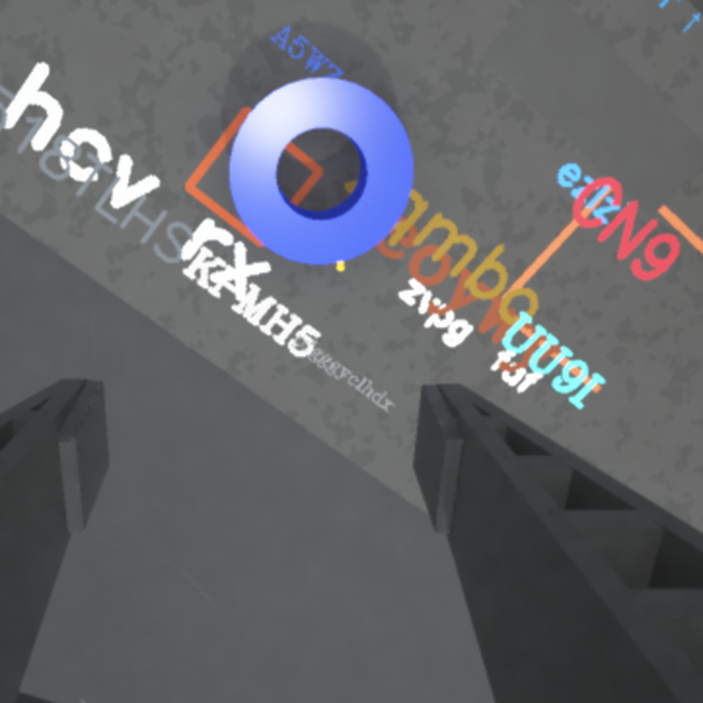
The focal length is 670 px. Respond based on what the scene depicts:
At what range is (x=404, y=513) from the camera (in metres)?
0.31

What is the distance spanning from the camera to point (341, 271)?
262 mm

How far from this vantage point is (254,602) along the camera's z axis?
1.043ft

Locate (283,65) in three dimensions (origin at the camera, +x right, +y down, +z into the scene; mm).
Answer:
(-24, -102, 230)

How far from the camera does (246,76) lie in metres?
0.23

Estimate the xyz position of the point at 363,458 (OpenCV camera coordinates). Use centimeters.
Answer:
(0.5, 4.6, 29.4)

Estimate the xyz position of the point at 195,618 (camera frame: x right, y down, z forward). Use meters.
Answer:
(-0.073, 0.124, 0.317)

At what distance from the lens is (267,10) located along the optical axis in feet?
0.73

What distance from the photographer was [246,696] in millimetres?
338

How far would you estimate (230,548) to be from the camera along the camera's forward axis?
1.001ft

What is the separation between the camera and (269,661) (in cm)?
33.2

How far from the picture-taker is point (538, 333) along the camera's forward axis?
28.2 centimetres
